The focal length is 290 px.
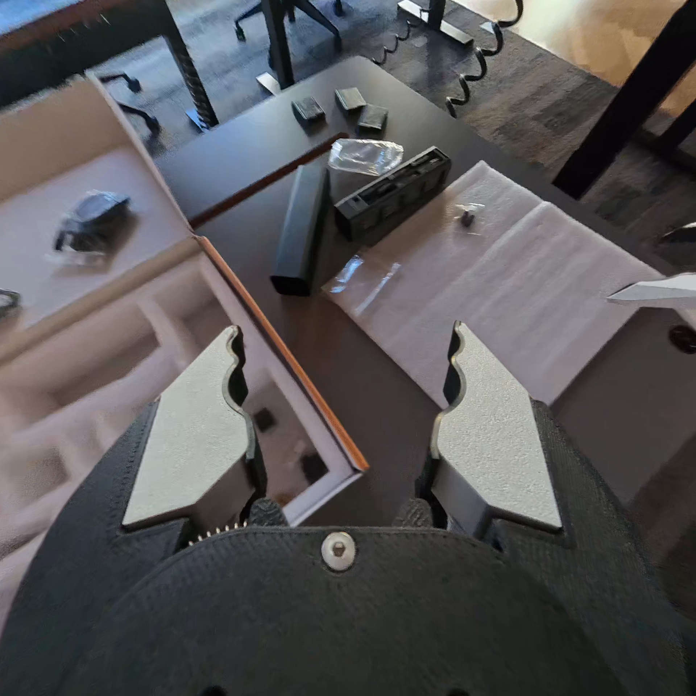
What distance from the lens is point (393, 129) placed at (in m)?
0.474

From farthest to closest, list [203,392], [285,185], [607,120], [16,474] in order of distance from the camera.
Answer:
[607,120] > [285,185] > [16,474] > [203,392]

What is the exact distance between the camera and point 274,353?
0.275 m

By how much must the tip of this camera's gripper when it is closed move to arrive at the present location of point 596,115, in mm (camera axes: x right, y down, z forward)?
(1220, -1127, 1280)

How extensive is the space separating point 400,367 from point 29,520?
354 millimetres

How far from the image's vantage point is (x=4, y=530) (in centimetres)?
23.5

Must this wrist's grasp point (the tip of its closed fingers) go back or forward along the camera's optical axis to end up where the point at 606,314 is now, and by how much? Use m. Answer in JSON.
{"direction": "forward", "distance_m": 0.188}

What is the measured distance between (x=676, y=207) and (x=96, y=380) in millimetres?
1992

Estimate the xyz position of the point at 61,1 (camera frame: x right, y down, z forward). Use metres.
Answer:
(-0.706, -0.856, 0.721)

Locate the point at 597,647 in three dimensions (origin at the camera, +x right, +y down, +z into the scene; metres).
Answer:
(0.036, 0.044, 0.043)

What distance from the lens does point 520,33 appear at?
168.0 cm

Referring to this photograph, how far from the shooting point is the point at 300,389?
26.1 centimetres

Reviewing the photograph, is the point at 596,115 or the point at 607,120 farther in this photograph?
the point at 596,115

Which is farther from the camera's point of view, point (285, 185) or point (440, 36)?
point (440, 36)

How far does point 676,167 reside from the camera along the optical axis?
4.267 ft

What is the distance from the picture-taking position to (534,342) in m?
0.334

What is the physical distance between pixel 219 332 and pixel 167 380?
0.078 metres

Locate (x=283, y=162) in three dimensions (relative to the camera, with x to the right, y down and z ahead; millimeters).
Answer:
(-102, -294, 462)

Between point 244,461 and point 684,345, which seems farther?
point 684,345

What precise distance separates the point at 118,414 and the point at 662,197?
1.976m

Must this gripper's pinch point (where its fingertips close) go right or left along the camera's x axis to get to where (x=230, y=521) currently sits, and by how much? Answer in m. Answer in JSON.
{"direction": "left", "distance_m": 0.028}

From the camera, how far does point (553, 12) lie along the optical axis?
1.725 m

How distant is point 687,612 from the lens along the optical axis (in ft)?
2.616

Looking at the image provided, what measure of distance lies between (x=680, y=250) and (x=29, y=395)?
6.235 feet

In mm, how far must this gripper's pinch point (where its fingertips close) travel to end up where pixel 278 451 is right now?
204

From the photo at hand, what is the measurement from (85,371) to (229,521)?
368 millimetres

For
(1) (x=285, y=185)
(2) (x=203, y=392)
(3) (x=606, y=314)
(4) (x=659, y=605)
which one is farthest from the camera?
(1) (x=285, y=185)
